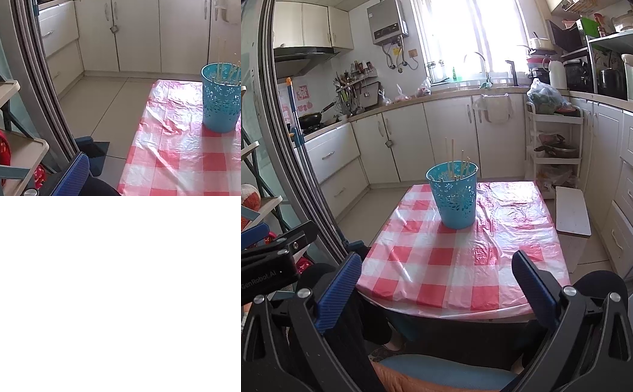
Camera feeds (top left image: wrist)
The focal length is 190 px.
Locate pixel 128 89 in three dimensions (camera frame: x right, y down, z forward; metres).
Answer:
(0.065, -0.076, 1.606)

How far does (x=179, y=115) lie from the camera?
0.589 m

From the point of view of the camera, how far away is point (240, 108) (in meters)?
0.432

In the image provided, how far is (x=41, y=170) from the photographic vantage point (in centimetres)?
50.1

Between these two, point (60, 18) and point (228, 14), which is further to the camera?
point (60, 18)

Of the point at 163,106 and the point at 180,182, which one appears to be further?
the point at 163,106

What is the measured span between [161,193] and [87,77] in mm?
1637

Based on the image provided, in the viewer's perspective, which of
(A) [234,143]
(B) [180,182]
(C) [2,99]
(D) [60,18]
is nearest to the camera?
(C) [2,99]

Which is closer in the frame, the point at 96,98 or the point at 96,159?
the point at 96,159

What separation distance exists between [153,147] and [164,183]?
11.8 centimetres

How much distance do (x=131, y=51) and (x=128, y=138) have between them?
2.516 ft

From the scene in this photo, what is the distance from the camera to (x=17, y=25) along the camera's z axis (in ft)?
1.282

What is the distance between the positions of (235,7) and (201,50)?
45.5cm

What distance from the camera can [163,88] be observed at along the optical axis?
2.370 feet

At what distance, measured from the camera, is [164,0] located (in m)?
1.239

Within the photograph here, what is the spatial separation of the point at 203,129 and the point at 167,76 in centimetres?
110.9

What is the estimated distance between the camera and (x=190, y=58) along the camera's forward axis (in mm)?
1416

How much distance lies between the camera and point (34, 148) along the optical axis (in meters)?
0.445

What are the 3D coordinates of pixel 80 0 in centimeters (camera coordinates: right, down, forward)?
(-37.8, -81.7, 146.3)

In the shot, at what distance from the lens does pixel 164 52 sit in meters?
1.471

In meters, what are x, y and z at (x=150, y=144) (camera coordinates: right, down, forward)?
(0.079, 0.126, 0.510)

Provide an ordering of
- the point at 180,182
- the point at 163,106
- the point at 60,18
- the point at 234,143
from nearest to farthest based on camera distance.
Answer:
the point at 180,182 < the point at 234,143 < the point at 163,106 < the point at 60,18

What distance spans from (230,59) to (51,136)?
1.361 meters
